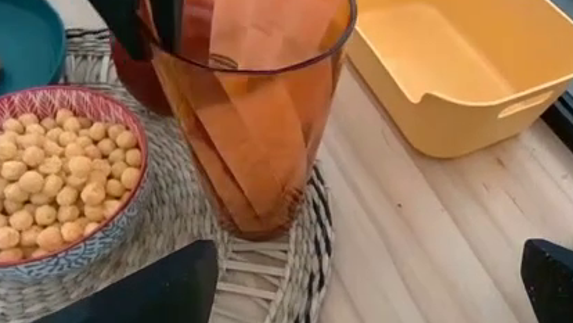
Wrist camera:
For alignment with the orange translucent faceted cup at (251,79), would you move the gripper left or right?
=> To line up with the orange translucent faceted cup at (251,79), the gripper must shift left.
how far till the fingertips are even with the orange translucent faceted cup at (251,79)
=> The approach-axis offset between the TCP and the orange translucent faceted cup at (251,79) is 74 millimetres.
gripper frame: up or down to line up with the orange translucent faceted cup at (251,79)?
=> In the gripper's frame, pointing straight at the orange translucent faceted cup at (251,79) requires the gripper to move up.
